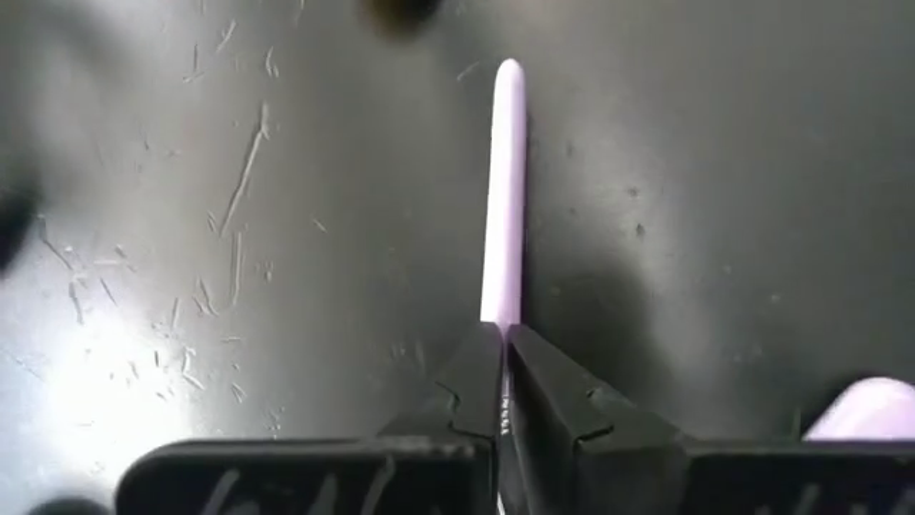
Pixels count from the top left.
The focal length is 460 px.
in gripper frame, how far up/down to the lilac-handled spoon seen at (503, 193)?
3.0 cm up
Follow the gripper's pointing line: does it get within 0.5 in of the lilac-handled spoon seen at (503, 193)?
no
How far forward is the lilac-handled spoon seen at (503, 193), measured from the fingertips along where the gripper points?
2.7 cm
